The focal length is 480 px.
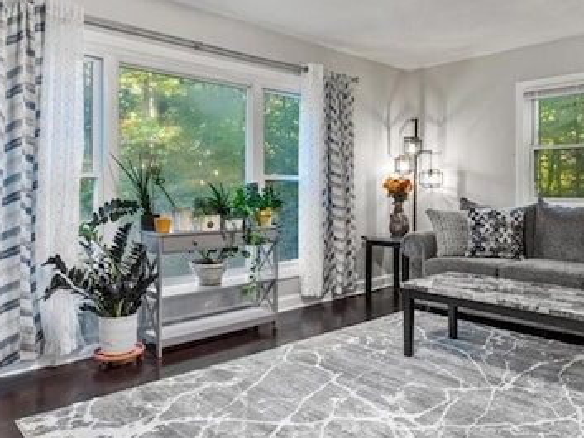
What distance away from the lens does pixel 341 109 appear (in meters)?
4.71

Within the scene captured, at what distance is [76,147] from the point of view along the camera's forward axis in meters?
3.16

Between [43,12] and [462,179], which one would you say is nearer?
[43,12]

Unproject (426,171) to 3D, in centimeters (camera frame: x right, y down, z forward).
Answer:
(155, -56, 542)

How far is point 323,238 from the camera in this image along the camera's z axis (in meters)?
4.64

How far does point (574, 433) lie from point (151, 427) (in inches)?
76.4

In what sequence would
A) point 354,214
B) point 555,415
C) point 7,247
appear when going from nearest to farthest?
point 555,415 → point 7,247 → point 354,214

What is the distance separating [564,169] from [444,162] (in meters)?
1.25

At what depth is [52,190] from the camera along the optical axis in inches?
122

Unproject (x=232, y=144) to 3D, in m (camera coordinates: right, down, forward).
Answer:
(-0.51, -0.66, 4.22)

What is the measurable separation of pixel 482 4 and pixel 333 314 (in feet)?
9.32

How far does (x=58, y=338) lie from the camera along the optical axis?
3182mm

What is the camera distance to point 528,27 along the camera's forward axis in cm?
404

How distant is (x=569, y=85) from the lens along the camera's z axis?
4343 mm

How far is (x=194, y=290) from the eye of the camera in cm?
376

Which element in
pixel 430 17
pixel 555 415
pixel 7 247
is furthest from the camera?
pixel 430 17

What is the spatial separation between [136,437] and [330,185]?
2907 millimetres

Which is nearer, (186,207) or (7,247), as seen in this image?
(7,247)

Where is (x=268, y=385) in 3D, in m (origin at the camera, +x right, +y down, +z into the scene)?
(-0.12, 0.93, 2.81)

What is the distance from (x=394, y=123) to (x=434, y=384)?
11.3ft

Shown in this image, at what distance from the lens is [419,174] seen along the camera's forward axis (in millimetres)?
5470

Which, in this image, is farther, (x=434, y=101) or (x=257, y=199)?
(x=434, y=101)

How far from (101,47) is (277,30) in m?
1.58
